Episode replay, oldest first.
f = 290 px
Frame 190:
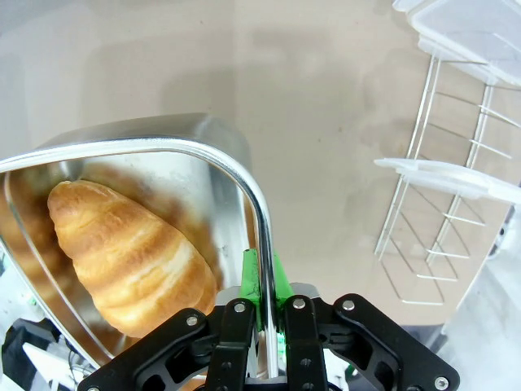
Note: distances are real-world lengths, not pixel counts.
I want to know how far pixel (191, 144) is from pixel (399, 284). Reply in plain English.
Around 412 mm, point to point.
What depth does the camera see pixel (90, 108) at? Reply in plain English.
Estimated at 324 mm.
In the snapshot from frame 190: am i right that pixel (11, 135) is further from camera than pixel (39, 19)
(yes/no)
Yes
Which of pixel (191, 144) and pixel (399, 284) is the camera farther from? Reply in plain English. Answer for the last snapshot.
That would be pixel (399, 284).
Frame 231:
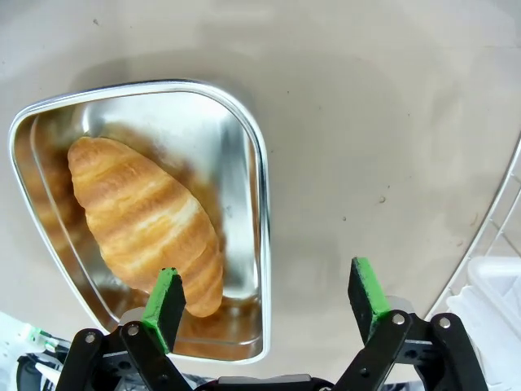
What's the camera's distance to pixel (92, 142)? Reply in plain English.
Around 144 mm.
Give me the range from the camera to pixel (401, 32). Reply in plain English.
Pixel (401, 32) sits about 116 mm away.
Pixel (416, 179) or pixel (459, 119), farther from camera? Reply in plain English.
Pixel (416, 179) is the farther one.
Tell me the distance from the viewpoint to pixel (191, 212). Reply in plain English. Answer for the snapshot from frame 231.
I'd estimate 160 mm.
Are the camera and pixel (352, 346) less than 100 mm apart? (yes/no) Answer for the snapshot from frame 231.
No
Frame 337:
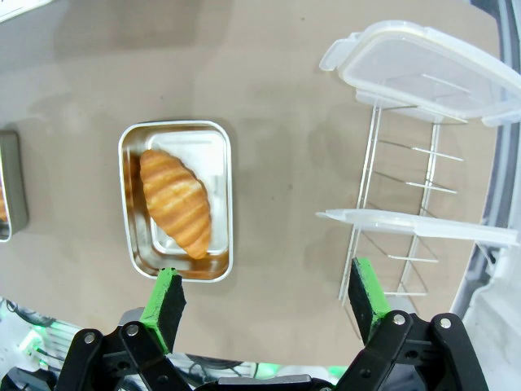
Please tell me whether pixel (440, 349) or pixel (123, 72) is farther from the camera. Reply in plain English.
That's pixel (123, 72).
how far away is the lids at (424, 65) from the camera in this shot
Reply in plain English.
I'd estimate 212 mm.
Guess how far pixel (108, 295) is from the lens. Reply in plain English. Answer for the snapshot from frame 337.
Around 418 mm.
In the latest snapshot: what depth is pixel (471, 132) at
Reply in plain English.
Looks like 332 mm.
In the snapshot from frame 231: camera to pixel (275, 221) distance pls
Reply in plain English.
186 mm or so.
